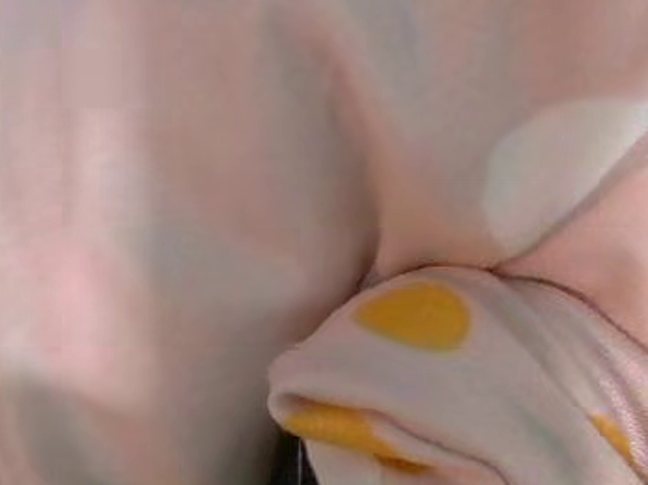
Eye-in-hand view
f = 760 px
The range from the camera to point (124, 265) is 85 mm.
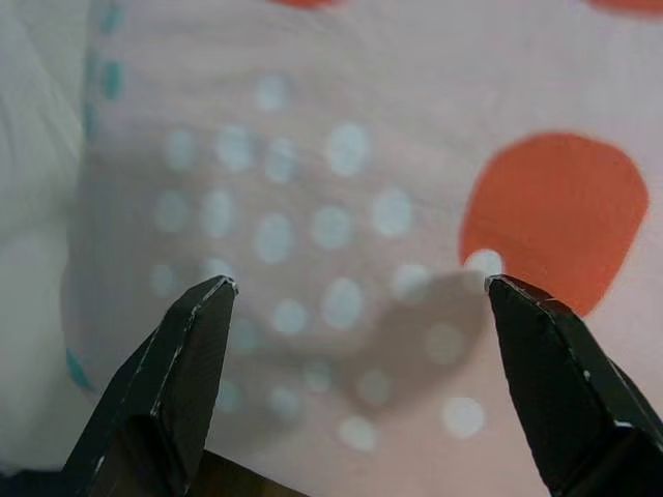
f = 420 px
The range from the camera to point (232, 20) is 144 mm.
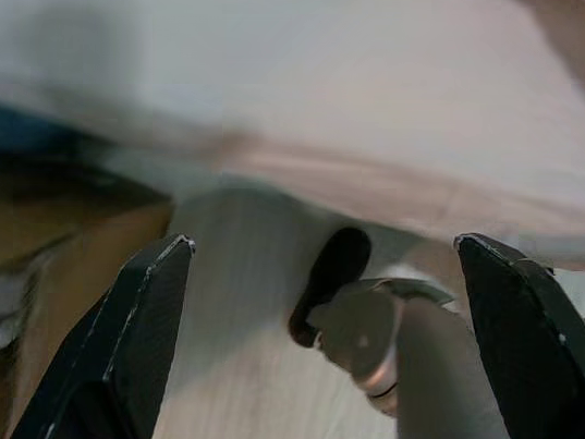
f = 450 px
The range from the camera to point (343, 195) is 259 mm.
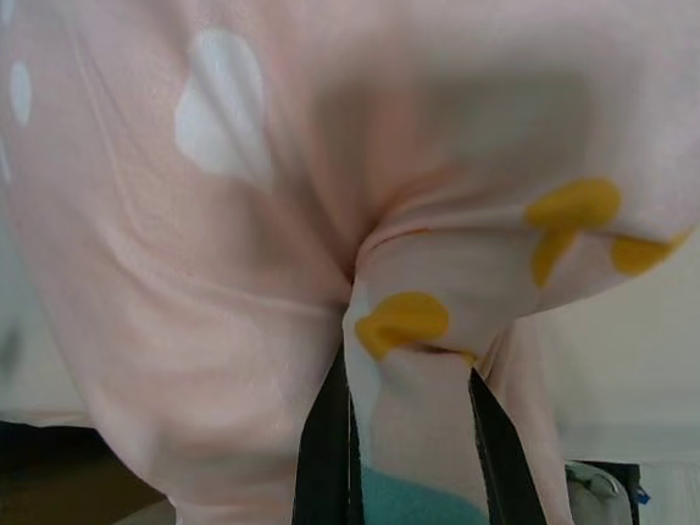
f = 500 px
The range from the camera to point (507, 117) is 70 mm.
